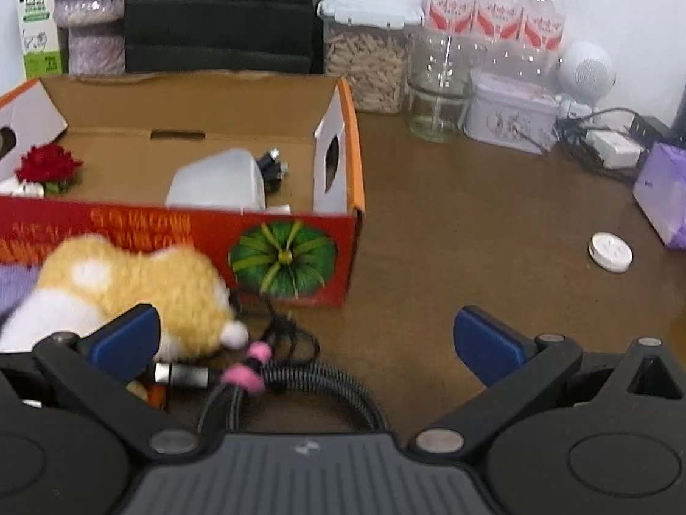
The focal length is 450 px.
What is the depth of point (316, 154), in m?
0.413
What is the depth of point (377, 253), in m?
0.313
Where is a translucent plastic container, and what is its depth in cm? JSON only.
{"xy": [219, 182], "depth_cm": 28.4}
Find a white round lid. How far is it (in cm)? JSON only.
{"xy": [610, 250], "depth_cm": 31.1}
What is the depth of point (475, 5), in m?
0.493
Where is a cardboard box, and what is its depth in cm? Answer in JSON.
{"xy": [138, 230], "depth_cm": 23.2}
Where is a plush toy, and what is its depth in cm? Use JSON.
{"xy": [125, 292], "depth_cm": 18.8}
